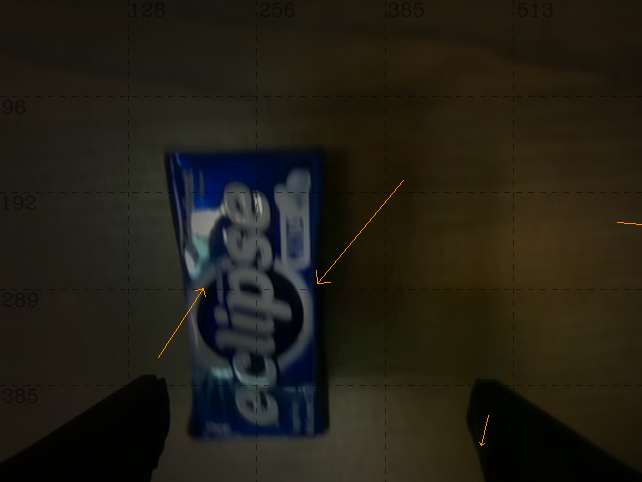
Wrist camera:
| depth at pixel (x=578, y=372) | 136 millimetres |
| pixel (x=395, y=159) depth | 125 millimetres |
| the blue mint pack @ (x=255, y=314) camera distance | 107 millimetres |
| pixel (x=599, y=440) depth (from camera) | 140 millimetres |
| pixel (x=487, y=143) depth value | 124 millimetres |
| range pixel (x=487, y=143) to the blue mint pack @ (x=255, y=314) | 80 millimetres |
